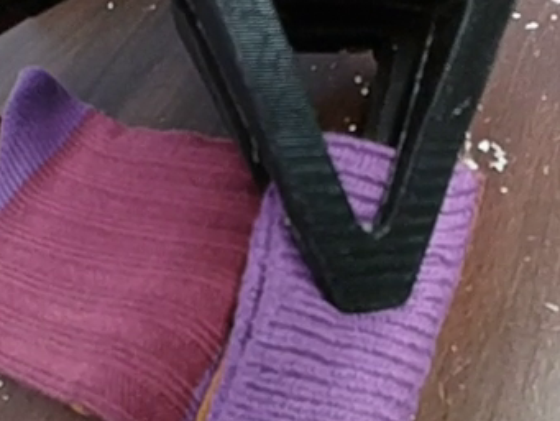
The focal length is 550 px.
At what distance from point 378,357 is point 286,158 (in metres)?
0.04

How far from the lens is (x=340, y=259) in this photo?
95mm

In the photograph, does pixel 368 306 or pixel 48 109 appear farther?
pixel 48 109

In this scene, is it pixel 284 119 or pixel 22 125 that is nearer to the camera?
pixel 284 119

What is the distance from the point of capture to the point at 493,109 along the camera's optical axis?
0.15 meters

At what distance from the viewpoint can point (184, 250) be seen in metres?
0.14

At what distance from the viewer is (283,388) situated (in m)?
0.09

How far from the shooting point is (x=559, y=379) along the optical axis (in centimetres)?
10.1

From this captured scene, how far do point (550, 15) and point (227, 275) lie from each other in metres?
0.14

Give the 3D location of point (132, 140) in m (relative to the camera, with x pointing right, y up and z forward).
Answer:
(-0.045, 0.021, 0.162)

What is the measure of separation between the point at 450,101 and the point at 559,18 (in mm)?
106

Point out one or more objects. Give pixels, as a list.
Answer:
- purple band (325, 357)

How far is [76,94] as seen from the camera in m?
0.20

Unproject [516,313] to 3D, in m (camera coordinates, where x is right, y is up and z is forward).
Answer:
(0.052, -0.022, 0.112)

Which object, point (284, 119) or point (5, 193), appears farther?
point (5, 193)

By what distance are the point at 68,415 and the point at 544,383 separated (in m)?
0.11

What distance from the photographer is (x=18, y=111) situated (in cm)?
16.1

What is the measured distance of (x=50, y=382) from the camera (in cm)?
12.2
